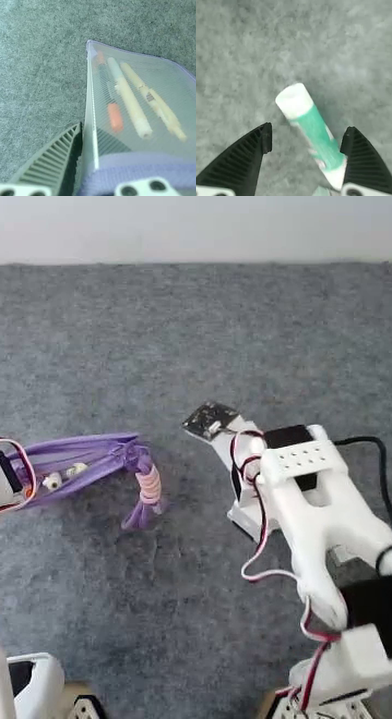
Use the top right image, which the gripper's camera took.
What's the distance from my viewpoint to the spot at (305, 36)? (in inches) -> 4.8 in
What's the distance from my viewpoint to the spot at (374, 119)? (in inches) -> 5.9 in
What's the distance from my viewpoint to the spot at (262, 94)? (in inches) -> 5.4 in
